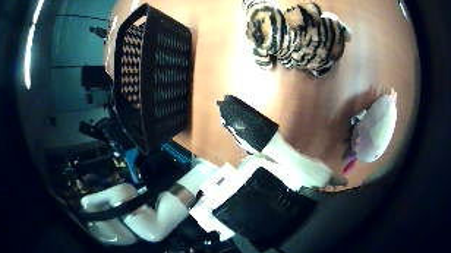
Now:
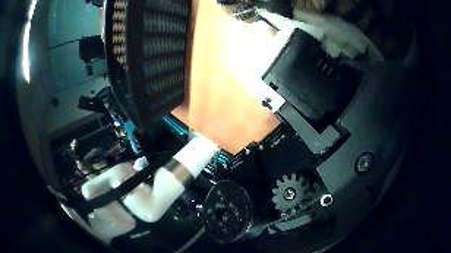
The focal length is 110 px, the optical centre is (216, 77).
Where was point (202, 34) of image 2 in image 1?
[201, 66]
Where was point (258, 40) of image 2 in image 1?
[246, 67]
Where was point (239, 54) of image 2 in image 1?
[232, 80]
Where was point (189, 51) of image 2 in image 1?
[191, 81]
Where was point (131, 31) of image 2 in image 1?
[145, 63]
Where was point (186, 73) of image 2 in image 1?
[188, 101]
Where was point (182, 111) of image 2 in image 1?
[184, 137]
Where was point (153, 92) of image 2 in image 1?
[159, 116]
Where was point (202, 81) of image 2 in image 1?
[203, 106]
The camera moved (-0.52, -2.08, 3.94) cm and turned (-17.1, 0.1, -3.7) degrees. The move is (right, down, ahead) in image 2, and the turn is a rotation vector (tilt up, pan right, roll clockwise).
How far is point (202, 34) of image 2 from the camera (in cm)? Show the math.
Same point in image 1: (201, 66)
Lens distortion: small
Without the rotation = (201, 66) rotated by (17.1, -0.1, 3.7) degrees = (202, 30)
Parallax in y = 30 - 34 = -4 px, too small to triangulate
Depth by eye: about 22.8 cm
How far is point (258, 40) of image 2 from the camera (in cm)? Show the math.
Same point in image 1: (246, 67)
Lens distortion: small
Without the rotation = (246, 67) rotated by (17.1, -0.1, 3.7) degrees = (250, 34)
Parallax in x = 250 - 258 = -8 px, too small to triangulate
Depth by eye: about 17.5 cm
